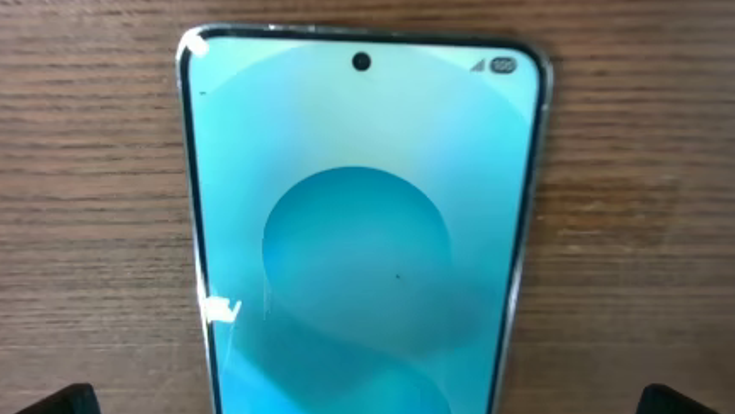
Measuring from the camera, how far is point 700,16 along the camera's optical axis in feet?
0.350

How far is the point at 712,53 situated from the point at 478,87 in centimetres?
4.9

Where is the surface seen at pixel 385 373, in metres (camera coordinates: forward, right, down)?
(0.131, 0.004, 0.040)

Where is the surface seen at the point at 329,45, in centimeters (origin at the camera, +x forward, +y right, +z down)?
(10.3, -0.7, -3.0)

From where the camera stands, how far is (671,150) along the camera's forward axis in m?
0.117

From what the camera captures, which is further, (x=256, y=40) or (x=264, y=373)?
(x=264, y=373)

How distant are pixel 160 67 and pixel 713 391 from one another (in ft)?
0.510

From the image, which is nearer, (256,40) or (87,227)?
(256,40)

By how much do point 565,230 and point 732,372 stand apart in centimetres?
6.3

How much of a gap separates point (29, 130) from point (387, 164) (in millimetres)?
78

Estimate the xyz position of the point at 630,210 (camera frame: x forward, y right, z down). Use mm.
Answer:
(122, 59, 1)

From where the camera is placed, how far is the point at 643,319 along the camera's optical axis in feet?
0.435

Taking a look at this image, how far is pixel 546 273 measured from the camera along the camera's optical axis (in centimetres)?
12.9

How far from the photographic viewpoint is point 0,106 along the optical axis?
11.8 cm

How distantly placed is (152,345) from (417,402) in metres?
0.069

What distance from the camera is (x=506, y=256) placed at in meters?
0.118

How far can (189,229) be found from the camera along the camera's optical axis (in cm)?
12.7

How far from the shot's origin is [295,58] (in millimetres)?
104

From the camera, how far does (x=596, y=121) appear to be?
115mm

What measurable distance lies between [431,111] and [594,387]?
87 millimetres
